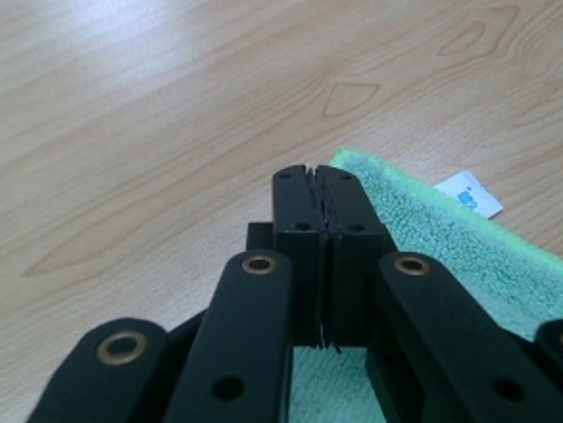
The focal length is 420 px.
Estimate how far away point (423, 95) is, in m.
0.185
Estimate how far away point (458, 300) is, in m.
0.069
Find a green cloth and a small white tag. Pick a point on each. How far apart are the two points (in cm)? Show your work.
Green cloth: at (531, 289), depth ~ 13.6 cm
Small white tag: at (462, 185), depth ~ 16.2 cm
Difference in the image plane ~ 3.7 cm
Depth difference = 16.2 - 13.6 = 2.6 cm
Total distance = sqrt(difference in the image plane**2 + depth difference**2) = sqrt(3.7**2 + 2.6**2) = 4.5 cm
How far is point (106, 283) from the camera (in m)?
0.139
